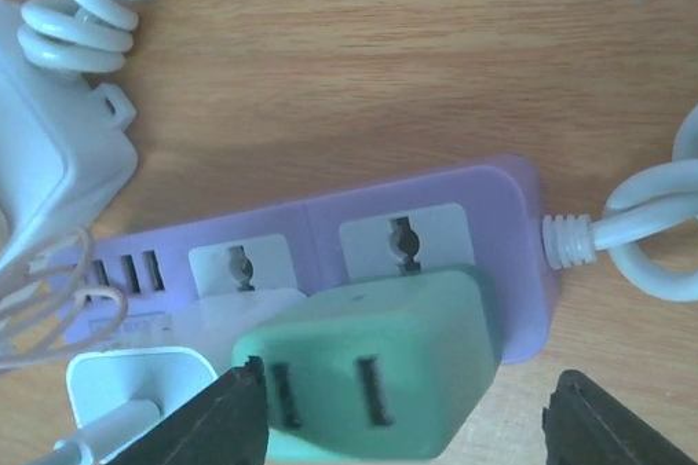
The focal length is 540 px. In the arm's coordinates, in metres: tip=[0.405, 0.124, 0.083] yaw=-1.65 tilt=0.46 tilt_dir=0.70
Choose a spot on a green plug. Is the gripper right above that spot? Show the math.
Green plug: pixel (377, 365)
Spot straight below the gripper: (407, 398)
Error right in the picture: about -0.003 m
Error up in the picture: about 0.009 m
Picture right, in the arm's axes = (cos(yaw), sin(yaw)) = (cos(-1.65), sin(-1.65)) = (-0.079, -0.997)
Picture up, in the arm's axes = (-sin(yaw), cos(yaw)) = (0.997, -0.079)
Move = error right * picture right + error up * picture up = -0.003 * (-0.079, -0.997) + 0.009 * (0.997, -0.079) = (0.009, 0.002) m
New position = tip + move = (0.405, 0.124) + (0.009, 0.002) = (0.414, 0.126) m
Length of the move = sqrt(0.009^2 + 0.002^2) = 0.009 m
Lined up (within 0.02 m)? 0.009 < 0.02, so yes
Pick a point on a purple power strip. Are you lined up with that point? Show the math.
Purple power strip: pixel (146, 264)
Spot straight below the gripper: (407, 398)
Error right in the picture: about -0.097 m
Error up in the picture: about 0.006 m
Picture right, in the arm's axes = (cos(yaw), sin(yaw)) = (cos(-1.65), sin(-1.65)) = (-0.079, -0.997)
Picture up, in the arm's axes = (-sin(yaw), cos(yaw)) = (0.997, -0.079)
Move = error right * picture right + error up * picture up = -0.097 * (-0.079, -0.997) + 0.006 * (0.997, -0.079) = (0.014, 0.096) m
New position = tip + move = (0.405, 0.124) + (0.014, 0.096) = (0.419, 0.220) m
Length of the move = sqrt(0.014^2 + 0.096^2) = 0.097 m
Lined up (within 0.02 m)? 0.097 >= 0.02, so no
